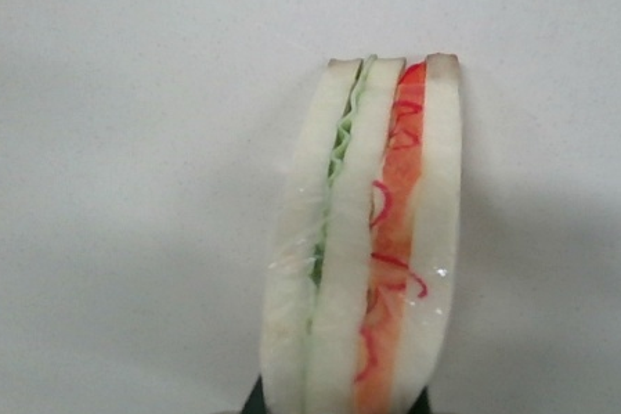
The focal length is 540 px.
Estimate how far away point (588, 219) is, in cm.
19.8
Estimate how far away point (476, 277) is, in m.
0.206
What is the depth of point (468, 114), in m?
0.193
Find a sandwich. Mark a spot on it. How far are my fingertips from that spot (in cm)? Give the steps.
Where the fingertips would meet: pixel (347, 386), depth ≈ 16.3 cm
Sandwich: pixel (364, 276), depth ≈ 12.6 cm
Forward = object depth - fingertip depth = 12.6 - 16.3 = -3.7 cm
Right of the fingertips ≈ 0.7 cm
Down from the fingertips ≈ -3.8 cm
Distance = sqrt(forward^2 + right^2 + down^2) = sqrt((-3.7)^2 + 0.7^2 + (-3.8)^2) = 5.3 cm
